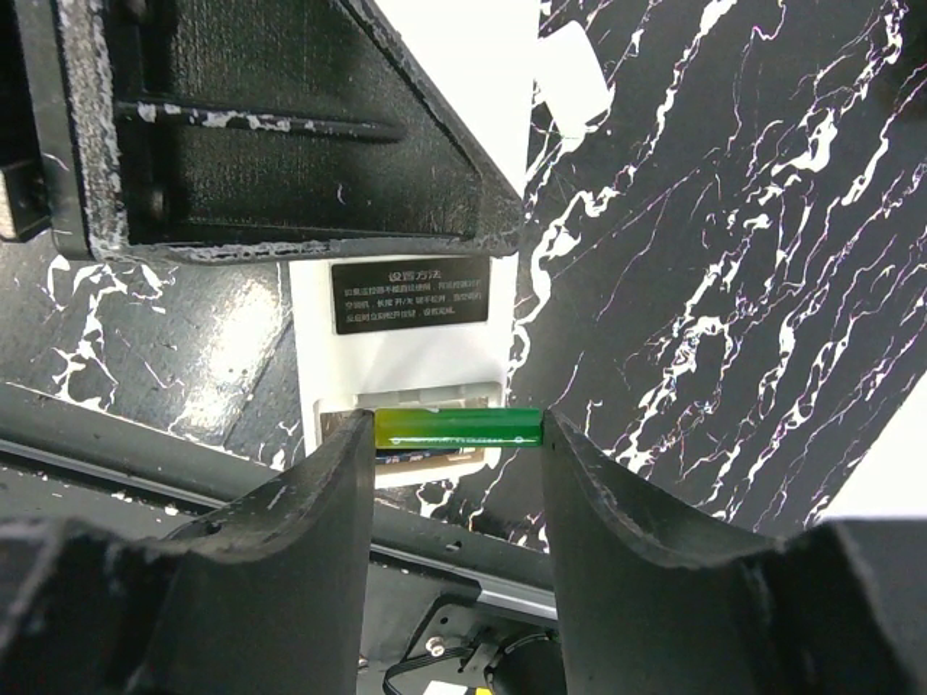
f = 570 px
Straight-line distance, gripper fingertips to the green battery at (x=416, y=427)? 0.013 m
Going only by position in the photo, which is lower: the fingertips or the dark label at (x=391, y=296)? the fingertips
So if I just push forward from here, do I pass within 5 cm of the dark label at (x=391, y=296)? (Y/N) Y
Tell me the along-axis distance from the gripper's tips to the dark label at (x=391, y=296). 0.013 m
